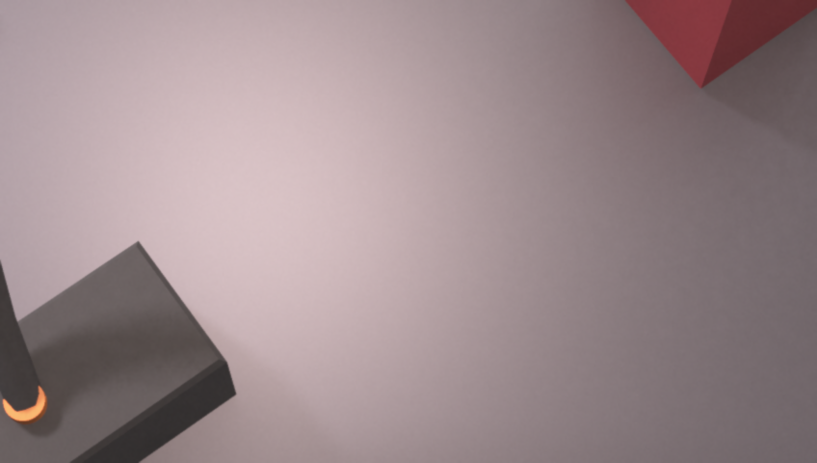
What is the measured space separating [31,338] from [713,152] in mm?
268

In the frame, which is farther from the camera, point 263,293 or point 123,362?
point 263,293

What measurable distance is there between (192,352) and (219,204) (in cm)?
8.6

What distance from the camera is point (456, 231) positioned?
755 millimetres

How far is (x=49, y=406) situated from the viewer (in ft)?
2.24

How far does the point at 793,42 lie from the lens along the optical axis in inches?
30.82

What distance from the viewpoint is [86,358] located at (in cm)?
68.9

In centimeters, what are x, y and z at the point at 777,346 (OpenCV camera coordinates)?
(13.7, 4.3, 74.0)

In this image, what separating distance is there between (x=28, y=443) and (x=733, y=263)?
26.9 cm

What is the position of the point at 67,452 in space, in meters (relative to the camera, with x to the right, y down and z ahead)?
(-0.116, 0.075, 0.678)

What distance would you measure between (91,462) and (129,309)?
0.179 feet

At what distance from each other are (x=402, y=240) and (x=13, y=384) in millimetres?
161

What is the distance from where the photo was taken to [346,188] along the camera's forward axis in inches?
29.96

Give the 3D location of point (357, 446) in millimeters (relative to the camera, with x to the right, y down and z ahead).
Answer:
(-18, 78, 727)

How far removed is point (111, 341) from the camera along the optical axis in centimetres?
69.1

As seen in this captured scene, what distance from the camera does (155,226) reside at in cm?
75.5

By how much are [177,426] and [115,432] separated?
0.131 feet

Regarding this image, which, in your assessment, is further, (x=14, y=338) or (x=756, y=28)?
(x=756, y=28)

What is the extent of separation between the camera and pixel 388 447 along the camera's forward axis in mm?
726

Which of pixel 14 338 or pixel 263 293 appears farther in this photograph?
pixel 263 293

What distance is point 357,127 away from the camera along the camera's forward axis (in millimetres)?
770
